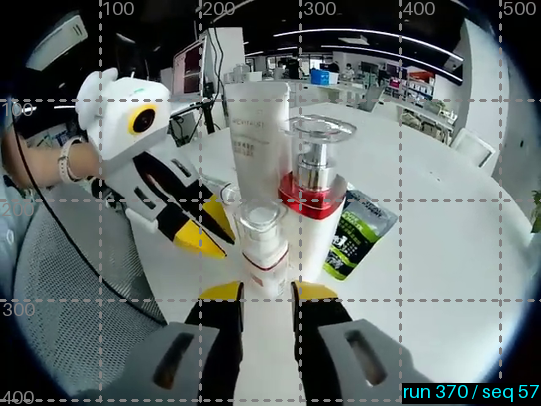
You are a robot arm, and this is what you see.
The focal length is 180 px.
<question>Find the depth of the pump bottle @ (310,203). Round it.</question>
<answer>10 cm.</answer>
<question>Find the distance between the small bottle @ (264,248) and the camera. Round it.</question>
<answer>11 cm.</answer>
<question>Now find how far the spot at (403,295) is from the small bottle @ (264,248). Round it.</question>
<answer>19 cm.</answer>
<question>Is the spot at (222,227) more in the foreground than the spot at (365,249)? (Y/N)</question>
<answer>Y.</answer>
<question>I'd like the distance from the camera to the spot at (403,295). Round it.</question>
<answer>15 cm.</answer>
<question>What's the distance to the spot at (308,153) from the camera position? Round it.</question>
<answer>9 cm.</answer>
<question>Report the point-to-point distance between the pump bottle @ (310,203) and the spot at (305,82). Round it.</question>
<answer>319 cm.</answer>
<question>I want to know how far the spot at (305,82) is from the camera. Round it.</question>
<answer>248 cm.</answer>
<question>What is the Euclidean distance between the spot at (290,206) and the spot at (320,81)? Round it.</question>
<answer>286 cm.</answer>
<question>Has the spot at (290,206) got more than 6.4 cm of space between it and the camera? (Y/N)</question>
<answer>Y.</answer>
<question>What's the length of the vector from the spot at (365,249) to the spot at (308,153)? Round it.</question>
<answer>18 cm.</answer>
